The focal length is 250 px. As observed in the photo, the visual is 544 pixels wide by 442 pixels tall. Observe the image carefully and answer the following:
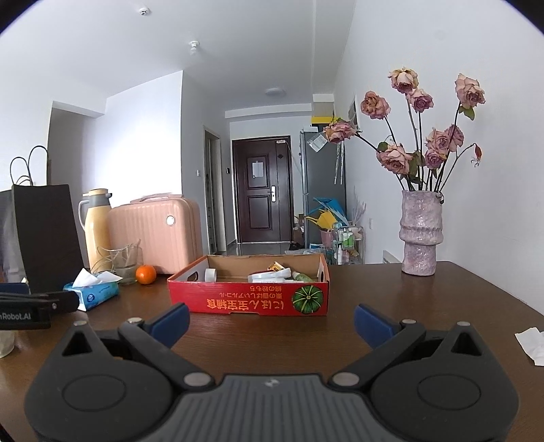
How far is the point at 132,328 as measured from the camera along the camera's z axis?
7.6 centimetres

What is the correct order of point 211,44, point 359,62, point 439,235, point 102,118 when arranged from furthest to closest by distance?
point 102,118 → point 211,44 → point 359,62 → point 439,235

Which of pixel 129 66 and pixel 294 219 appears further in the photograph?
pixel 294 219

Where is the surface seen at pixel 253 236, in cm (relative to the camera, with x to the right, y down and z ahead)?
(-40.4, -19.2, 521.0)

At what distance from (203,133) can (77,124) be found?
223.6cm

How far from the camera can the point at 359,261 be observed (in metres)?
2.220

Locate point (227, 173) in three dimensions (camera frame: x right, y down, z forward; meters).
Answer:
(-0.871, -1.394, 4.707)

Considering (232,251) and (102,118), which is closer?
(102,118)

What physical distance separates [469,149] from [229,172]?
15.265 ft

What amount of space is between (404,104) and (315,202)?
6.919 ft

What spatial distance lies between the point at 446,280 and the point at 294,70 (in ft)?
10.994

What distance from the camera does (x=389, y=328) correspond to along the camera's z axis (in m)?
0.092

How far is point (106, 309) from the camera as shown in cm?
49.8

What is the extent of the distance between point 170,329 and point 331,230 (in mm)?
2608

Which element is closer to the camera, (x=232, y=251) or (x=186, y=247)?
(x=186, y=247)

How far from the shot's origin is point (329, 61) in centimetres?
238.7

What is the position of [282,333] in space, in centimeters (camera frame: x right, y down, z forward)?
(1.6, 15.0, 41.9)

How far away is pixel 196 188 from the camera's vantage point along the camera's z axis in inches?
130.87

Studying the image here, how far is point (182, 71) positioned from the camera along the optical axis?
2563mm

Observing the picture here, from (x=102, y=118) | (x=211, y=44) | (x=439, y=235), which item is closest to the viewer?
(x=439, y=235)

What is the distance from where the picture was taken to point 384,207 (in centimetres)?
161.3

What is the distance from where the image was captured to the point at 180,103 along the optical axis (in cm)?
265.3

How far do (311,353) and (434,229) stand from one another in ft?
1.628
